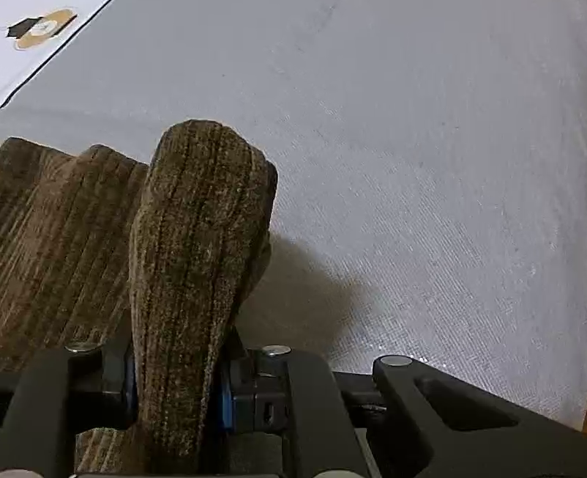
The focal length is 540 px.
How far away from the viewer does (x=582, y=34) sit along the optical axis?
0.317 meters

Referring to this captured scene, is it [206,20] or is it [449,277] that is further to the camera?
[206,20]

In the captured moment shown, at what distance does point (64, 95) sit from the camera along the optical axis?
35.4 cm

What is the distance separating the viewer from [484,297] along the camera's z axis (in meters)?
0.221

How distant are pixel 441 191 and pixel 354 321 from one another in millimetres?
79

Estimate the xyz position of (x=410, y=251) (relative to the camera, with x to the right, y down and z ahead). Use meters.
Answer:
(0.052, 0.006, 0.239)

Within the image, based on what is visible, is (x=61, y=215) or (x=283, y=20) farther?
(x=283, y=20)

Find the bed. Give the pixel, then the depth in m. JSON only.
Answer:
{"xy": [404, 70], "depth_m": 0.315}

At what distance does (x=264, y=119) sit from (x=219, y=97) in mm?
40

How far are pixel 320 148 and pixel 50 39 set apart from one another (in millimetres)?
281

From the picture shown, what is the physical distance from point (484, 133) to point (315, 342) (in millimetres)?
144

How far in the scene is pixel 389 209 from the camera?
255 mm

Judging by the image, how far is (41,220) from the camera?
0.788 feet

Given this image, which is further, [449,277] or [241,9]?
[241,9]

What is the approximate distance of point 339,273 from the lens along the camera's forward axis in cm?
23.8

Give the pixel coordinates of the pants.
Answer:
(200, 233)

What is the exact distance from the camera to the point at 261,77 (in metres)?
0.331

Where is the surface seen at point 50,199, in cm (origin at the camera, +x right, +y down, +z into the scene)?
(-11.6, -1.9, 24.5)

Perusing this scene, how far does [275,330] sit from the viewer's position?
0.224 meters
